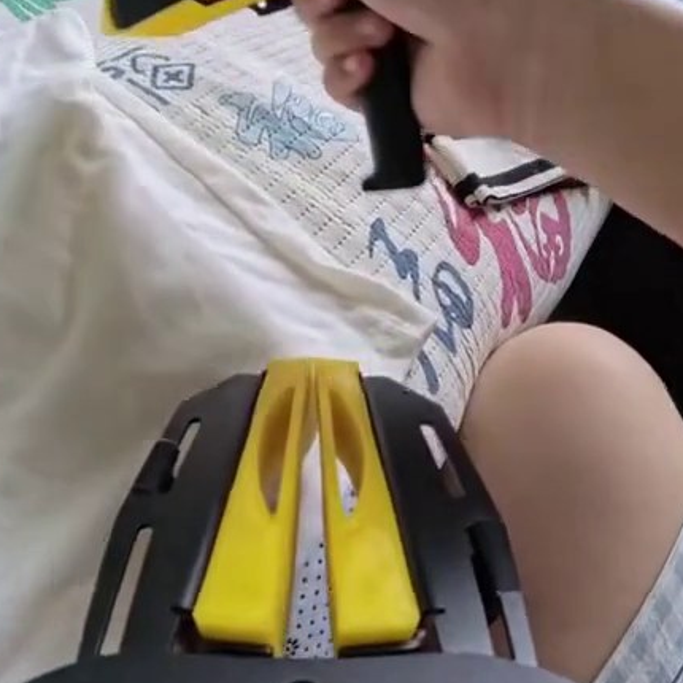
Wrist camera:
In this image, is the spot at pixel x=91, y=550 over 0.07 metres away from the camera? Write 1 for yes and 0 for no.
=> 1
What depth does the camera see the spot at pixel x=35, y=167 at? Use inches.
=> The depth is 6.2 inches.
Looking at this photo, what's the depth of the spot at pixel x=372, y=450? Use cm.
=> Its depth is about 9.2 centimetres.
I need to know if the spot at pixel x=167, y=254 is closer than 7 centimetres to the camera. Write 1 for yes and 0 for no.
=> 0
